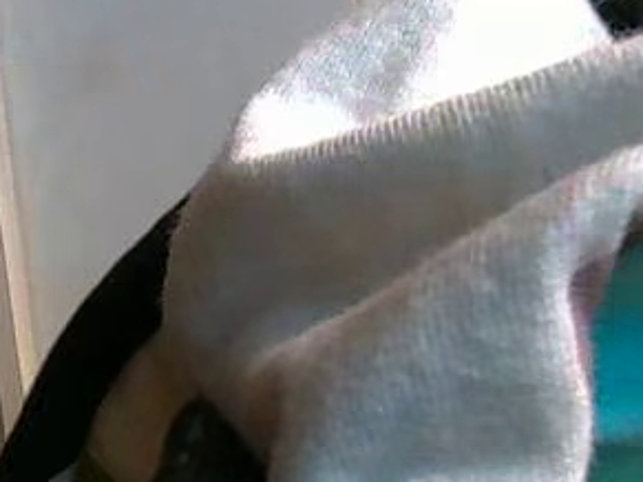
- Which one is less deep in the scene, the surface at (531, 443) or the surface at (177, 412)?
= surface at (531, 443)
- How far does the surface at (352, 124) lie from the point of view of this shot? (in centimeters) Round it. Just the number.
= 8
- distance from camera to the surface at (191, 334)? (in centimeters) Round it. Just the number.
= 8
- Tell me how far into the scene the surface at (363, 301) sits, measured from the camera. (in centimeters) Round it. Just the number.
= 7
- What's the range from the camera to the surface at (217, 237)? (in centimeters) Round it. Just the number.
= 8
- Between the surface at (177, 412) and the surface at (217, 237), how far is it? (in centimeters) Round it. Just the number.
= 2
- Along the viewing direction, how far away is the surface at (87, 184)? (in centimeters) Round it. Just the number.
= 33
